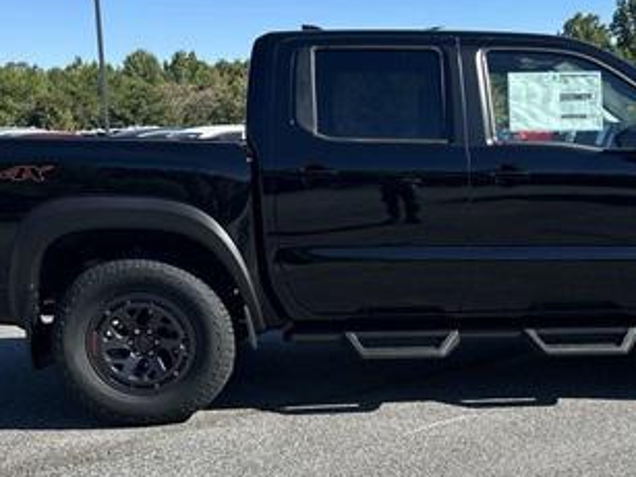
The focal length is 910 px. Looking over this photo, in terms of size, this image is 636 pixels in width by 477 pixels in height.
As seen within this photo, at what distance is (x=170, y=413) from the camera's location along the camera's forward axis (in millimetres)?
4771

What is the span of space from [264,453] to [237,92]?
50.3 meters

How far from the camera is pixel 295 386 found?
5386mm

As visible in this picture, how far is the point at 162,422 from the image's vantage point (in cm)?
481

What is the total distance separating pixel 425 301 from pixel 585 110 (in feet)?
4.26

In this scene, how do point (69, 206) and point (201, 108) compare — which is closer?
point (69, 206)

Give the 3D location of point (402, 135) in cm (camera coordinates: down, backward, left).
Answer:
(-52, -468, -44)

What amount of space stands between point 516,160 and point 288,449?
5.94 ft

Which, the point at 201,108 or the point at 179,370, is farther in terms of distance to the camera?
the point at 201,108

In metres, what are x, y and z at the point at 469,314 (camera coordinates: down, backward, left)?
(0.40, -4.75, -0.80)

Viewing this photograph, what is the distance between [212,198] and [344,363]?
5.59 ft

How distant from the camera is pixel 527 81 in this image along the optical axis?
15.6 ft

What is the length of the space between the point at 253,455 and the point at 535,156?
2.01 m

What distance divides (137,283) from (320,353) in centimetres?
179

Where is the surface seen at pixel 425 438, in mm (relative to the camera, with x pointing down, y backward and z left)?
(969, -4364, -521)

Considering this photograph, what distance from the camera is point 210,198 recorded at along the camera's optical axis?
4649 millimetres

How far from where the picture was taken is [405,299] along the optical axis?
4712 millimetres

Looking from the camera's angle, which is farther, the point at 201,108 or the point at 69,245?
the point at 201,108

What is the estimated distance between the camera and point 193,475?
4.09 m

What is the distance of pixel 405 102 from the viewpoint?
4.73 meters

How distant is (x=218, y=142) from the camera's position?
4750 millimetres
